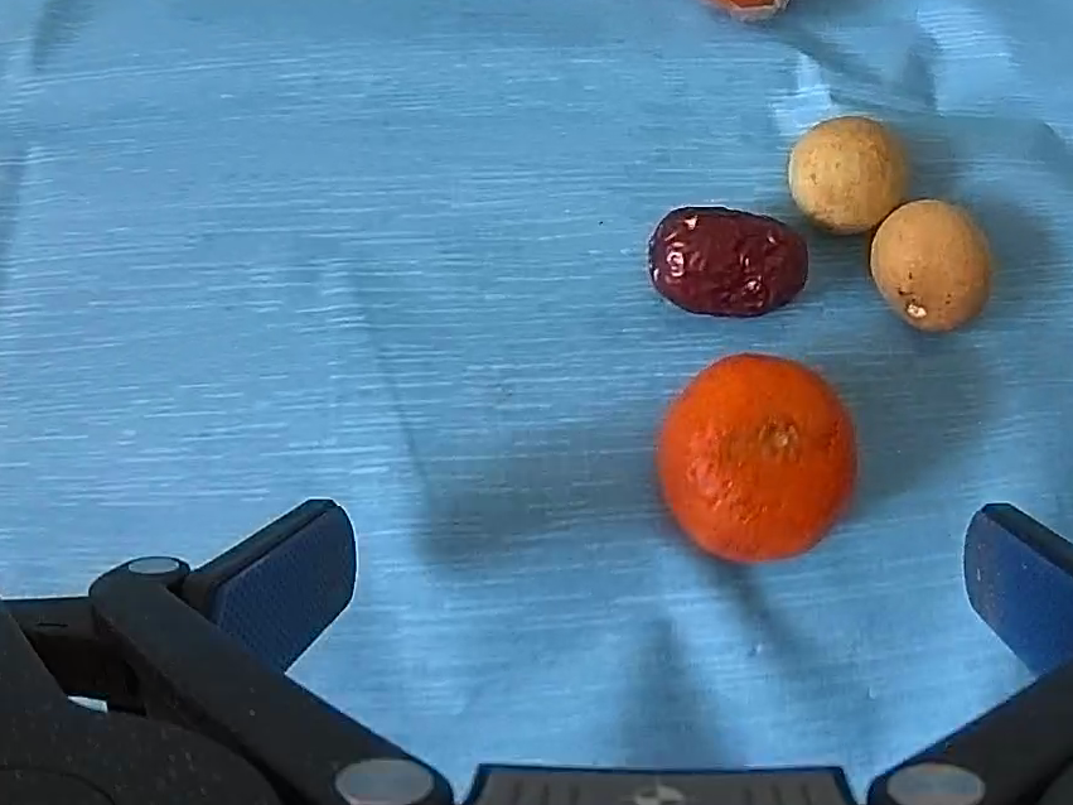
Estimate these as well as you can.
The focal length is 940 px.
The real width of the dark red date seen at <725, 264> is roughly 21 millimetres.
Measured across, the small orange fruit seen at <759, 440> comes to 36 millimetres.
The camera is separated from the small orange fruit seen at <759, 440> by 159 millimetres.
